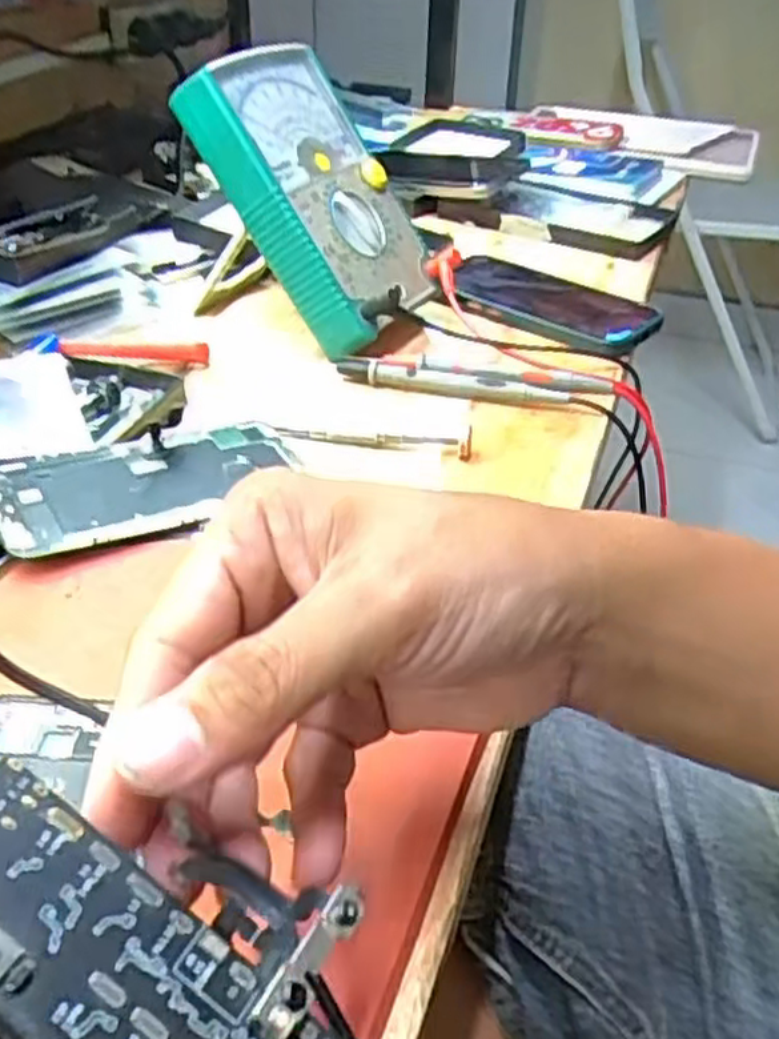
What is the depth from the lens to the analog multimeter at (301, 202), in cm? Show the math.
Edge pixels: (203, 65), (374, 342)
Real size parallel to the image plane ≈ 18.6 cm
Apparent size = √((374 − 203)² + (342 − 65)²) = 326 px
Focal length ≈ 940 px
Depth = focal length × real size ÷ apparent size = 940 × 18.6 ÷ 326 = 53.6 cm
